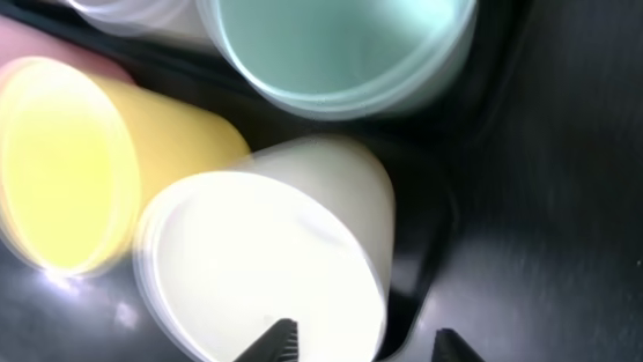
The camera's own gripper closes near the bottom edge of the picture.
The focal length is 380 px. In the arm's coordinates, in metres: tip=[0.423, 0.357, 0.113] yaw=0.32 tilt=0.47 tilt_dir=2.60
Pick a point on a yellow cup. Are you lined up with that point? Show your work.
Yellow cup: at (119, 162)
Where the gripper would land: (426, 258)
Error right in the picture ≈ -0.091 m
Error up in the picture ≈ 0.045 m
Picture right, in the arm's axes = (cos(yaw), sin(yaw)) = (cos(0.32), sin(0.32)) = (0.949, 0.315)
Picture up, in the arm's axes = (-sin(yaw), cos(yaw)) = (-0.315, 0.949)
Move = error right · picture right + error up · picture up = -0.091 · (0.949, 0.315) + 0.045 · (-0.315, 0.949) = (-0.101, 0.014) m
New position = tip + move = (0.423, 0.357) + (-0.101, 0.014) = (0.322, 0.371) m
Distance to move = √((-0.101)² + 0.014²) = 0.102 m
Lined up (within 0.02 m)? 0.102 ≥ 0.02, so no
